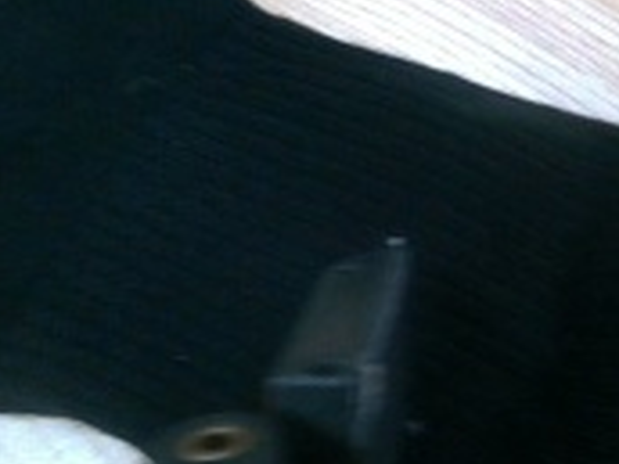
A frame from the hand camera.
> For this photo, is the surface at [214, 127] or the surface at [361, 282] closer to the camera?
surface at [361, 282]
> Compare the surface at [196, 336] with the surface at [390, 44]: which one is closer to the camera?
surface at [196, 336]
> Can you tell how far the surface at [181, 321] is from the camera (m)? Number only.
0.107
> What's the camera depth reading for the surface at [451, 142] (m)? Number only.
0.111
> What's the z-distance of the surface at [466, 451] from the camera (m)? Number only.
0.091
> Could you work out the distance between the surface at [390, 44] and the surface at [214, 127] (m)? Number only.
0.041
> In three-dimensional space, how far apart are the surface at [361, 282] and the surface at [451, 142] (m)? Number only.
0.031
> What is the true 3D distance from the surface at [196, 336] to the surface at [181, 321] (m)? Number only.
0.003
